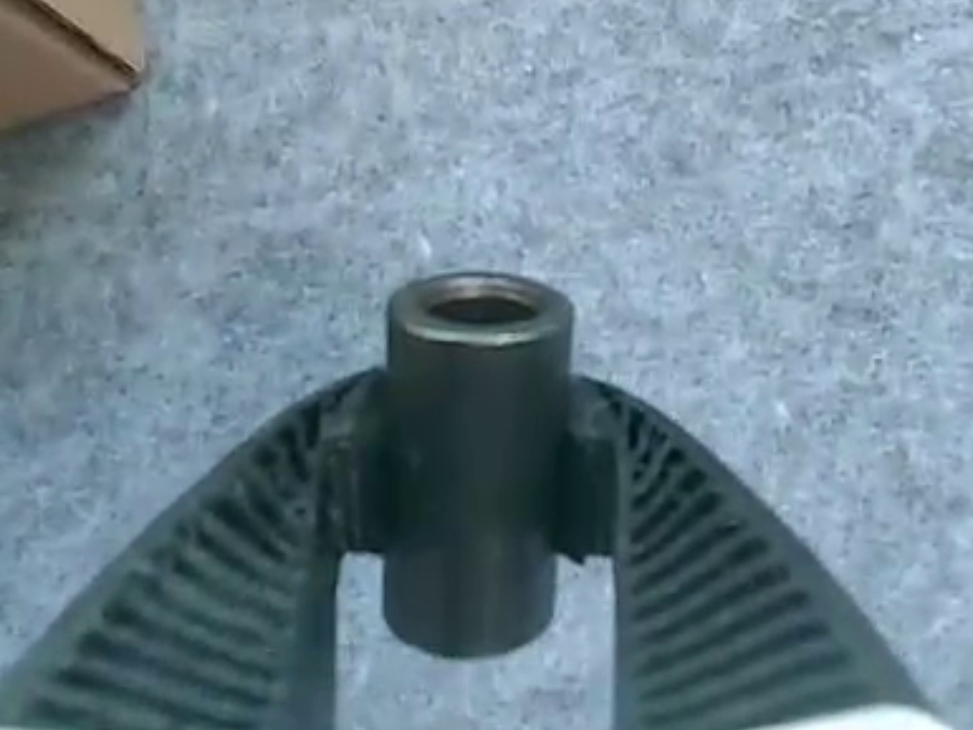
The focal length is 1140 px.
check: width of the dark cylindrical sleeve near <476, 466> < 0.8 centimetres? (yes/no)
No.
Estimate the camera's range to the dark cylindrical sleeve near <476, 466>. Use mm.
114 millimetres.
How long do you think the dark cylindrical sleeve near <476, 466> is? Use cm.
4.0 centimetres.
